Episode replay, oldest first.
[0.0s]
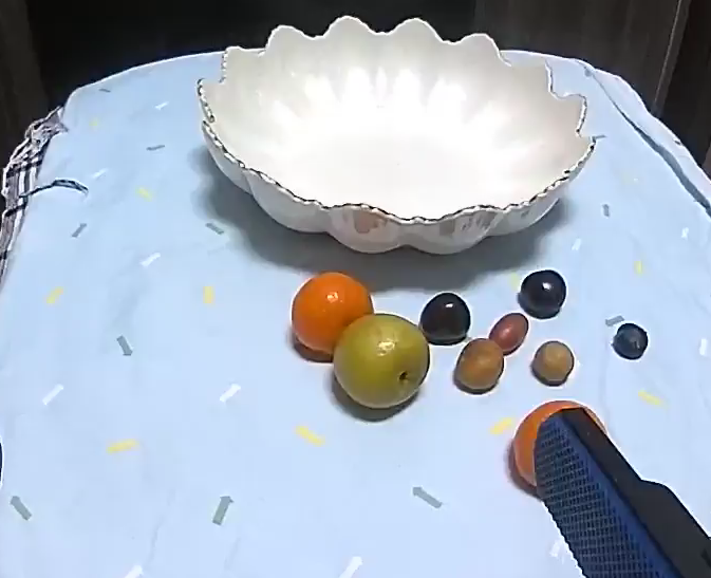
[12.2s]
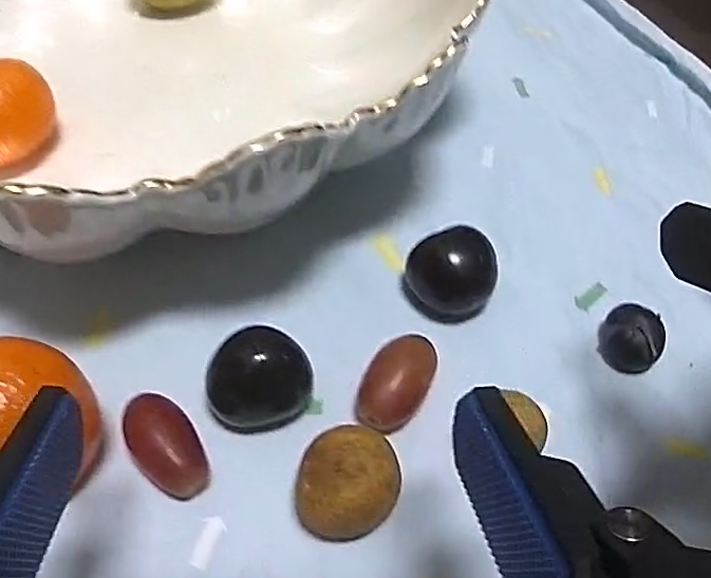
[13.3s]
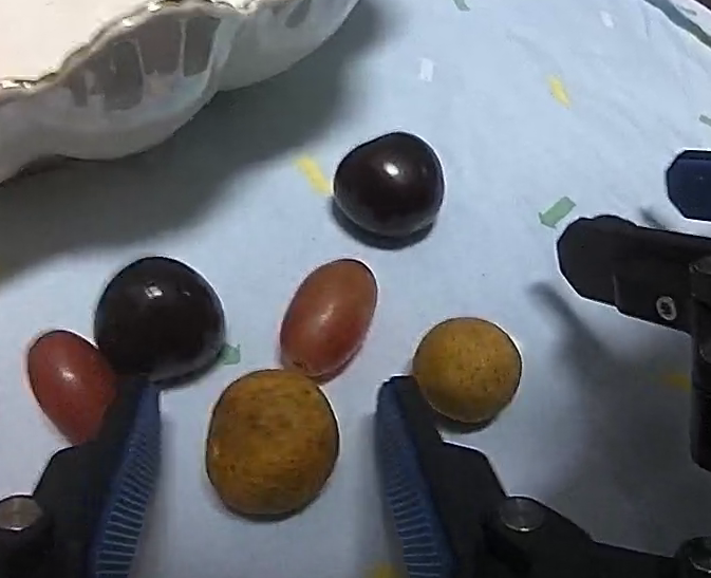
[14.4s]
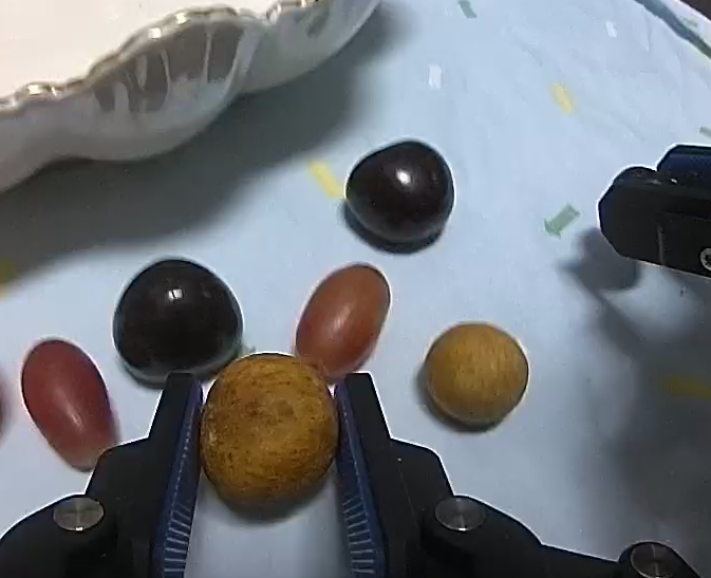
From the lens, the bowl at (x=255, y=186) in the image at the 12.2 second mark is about 6.1 inches away.
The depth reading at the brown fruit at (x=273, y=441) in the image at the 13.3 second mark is 4.3 inches.
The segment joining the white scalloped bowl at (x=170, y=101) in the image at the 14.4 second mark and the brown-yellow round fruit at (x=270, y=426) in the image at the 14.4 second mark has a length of 2.7 inches.
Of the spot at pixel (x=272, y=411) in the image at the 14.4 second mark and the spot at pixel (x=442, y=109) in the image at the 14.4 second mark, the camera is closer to the spot at pixel (x=272, y=411) in the image at the 14.4 second mark.
